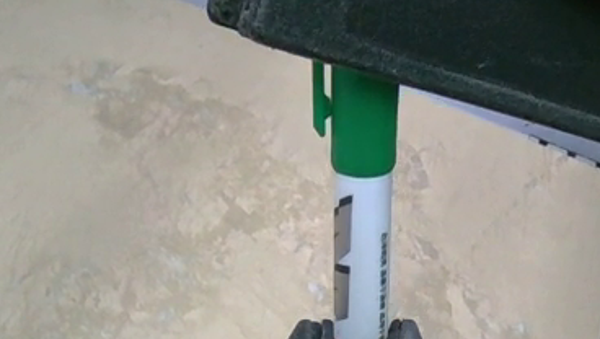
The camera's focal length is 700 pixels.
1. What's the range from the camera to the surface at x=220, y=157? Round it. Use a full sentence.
The scene depth at the surface at x=220, y=157 is 56 centimetres.
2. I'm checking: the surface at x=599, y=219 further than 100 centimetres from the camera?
no
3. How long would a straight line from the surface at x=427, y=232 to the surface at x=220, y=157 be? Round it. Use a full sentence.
The direct distance between the surface at x=427, y=232 and the surface at x=220, y=157 works out to 17 centimetres.
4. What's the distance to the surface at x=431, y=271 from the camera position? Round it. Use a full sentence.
The distance from the camera to the surface at x=431, y=271 is 51 centimetres.
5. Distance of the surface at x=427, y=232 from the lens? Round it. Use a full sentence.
The surface at x=427, y=232 appears at a camera distance of 54 centimetres.
